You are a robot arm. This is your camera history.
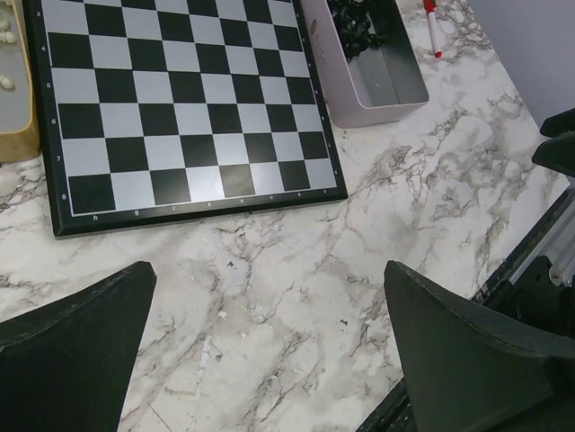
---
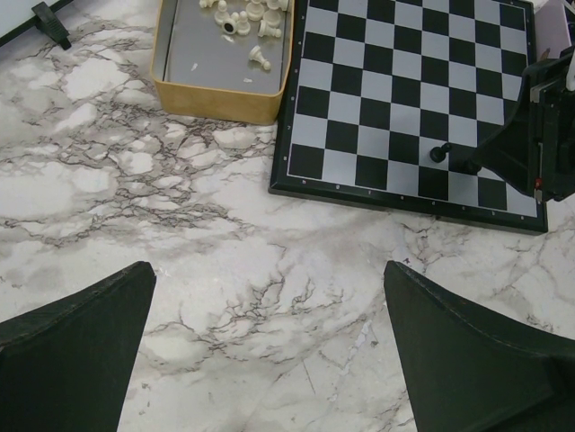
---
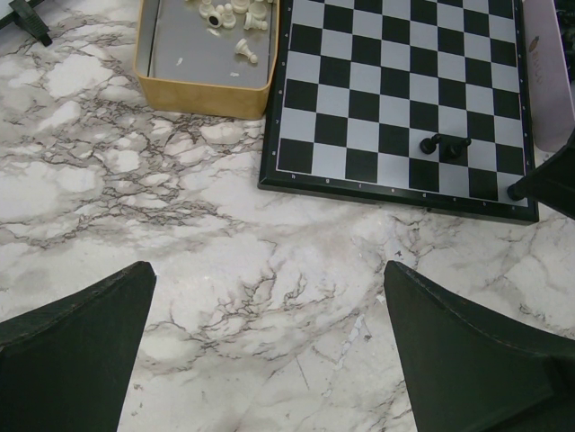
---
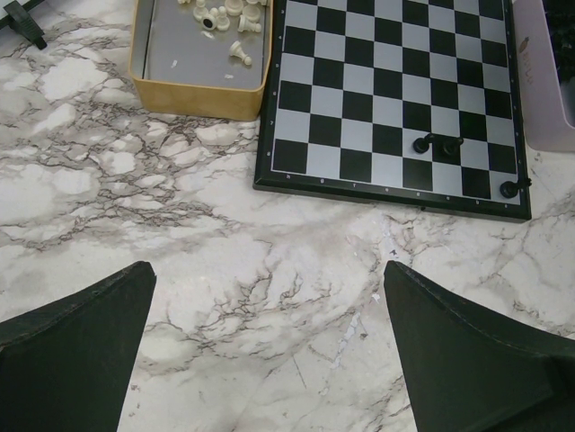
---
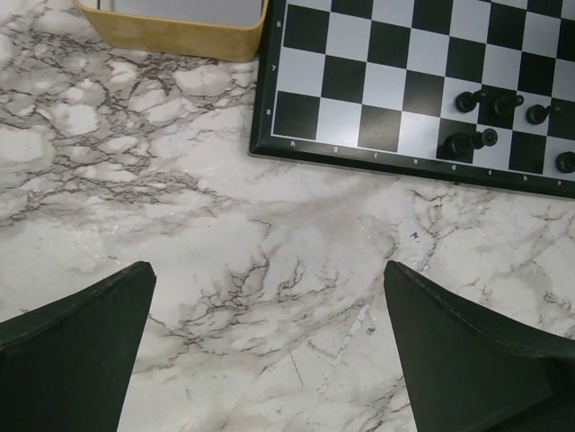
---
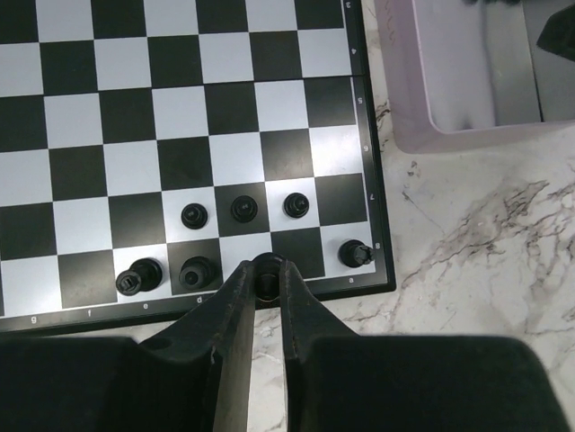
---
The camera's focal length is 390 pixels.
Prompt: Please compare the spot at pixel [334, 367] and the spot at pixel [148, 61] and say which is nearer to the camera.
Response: the spot at pixel [334, 367]

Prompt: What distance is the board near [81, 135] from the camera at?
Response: about 232 mm

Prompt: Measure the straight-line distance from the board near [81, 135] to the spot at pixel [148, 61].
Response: about 61 mm

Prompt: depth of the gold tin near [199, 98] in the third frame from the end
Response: about 345 mm

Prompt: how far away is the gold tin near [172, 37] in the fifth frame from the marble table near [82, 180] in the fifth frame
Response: about 118 mm

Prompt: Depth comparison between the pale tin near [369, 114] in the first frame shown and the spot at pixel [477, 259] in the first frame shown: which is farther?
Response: the spot at pixel [477, 259] in the first frame shown

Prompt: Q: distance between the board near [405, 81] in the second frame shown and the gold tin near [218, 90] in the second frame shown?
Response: about 197 mm

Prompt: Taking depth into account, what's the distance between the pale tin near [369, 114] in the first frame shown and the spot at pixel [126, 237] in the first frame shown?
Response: about 288 mm

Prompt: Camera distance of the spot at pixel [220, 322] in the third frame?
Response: about 330 mm

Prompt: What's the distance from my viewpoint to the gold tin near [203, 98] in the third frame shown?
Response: about 347 mm

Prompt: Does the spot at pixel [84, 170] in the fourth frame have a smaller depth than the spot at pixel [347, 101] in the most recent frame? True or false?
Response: false

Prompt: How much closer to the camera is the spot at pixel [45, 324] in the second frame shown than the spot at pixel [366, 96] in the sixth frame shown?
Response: 171 mm

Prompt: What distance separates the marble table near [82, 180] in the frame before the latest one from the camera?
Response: about 275 mm

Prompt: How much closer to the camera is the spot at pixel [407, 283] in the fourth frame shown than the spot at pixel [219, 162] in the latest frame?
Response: 118 mm

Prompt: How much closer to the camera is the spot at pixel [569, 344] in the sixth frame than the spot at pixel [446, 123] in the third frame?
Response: 115 mm

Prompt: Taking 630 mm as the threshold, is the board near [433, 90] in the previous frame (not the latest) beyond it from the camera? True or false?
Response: false

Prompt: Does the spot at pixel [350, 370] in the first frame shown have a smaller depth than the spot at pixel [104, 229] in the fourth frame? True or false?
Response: false

